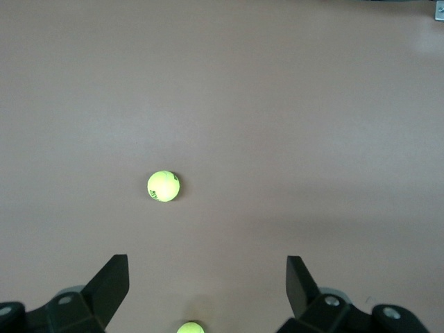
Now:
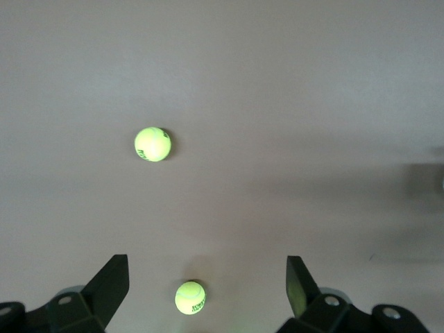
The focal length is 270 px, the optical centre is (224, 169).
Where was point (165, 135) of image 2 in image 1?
[175, 178]
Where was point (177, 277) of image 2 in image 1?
[178, 317]
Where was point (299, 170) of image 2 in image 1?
[296, 213]
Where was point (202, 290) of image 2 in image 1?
[202, 331]
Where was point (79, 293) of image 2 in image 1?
on the gripper
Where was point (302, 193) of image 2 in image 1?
[299, 234]
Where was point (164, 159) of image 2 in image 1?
[173, 199]
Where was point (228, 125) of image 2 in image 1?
[232, 170]
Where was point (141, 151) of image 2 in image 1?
[153, 192]
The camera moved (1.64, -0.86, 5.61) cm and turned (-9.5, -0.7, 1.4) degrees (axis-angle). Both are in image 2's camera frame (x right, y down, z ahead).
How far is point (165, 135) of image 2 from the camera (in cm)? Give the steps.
Match in image 1: (175, 178)
Lens distortion: small
With the camera's turn undone = (175, 178) rotated by (9.5, 0.7, -1.4) degrees = (178, 134)
Parallax in x = 178 − 165 = 13 px
Pixels from centre = 178 − 224 = -46 px
Depth = (focal length × move right − pixels from centre × move ahead) / parallax = (270 × 1.64 − (-46) × 5.61) / 13 = (442.8 − (-258.06)) / 13 = 700.86 / 13 = 53.9 cm
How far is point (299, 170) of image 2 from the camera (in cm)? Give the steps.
Match in image 1: (296, 213)
Lens distortion: small
With the camera's turn undone = (296, 213) rotated by (9.5, 0.7, -1.4) degrees = (299, 166)
Parallax in y = 166 − 170 = -4 px, too small to triangulate
Depth ≈ 57.0 cm
